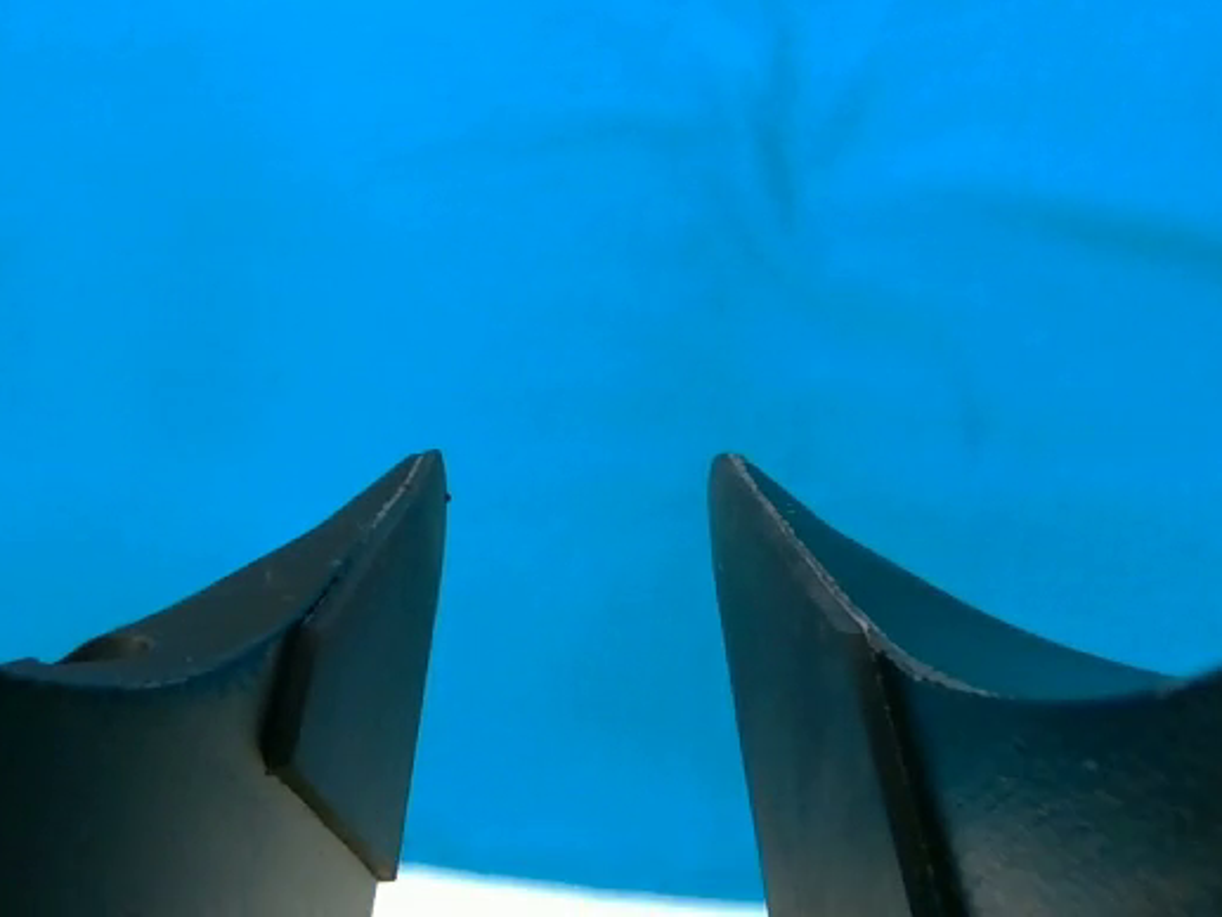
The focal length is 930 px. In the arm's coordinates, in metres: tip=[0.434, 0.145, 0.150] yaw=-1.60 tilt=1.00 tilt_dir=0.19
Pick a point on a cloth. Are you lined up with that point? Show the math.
Cloth: pixel (566, 138)
Going straight down, the gripper lands at: (726, 463)
Gap right in the image ≈ -0.050 m
Gap up in the image ≈ 0.104 m
Image right, in the arm's axes = (cos(yaw), sin(yaw)) = (cos(-1.60), sin(-1.60)) = (-0.029, -1.000)
Image up, in the arm's axes = (-sin(yaw), cos(yaw)) = (1.000, -0.029)
Move = gap right × image right + gap up × image up = -0.050 × (-0.029, -1.000) + 0.104 × (1.000, -0.029) = (0.105, 0.047) m
Target = tip + move = (0.434, 0.145) + (0.105, 0.047) = (0.539, 0.192) m
Distance to move = √(0.105² + 0.047²) = 0.115 m
Lined up (within 0.02 m)? 0.115 ≥ 0.02, so no
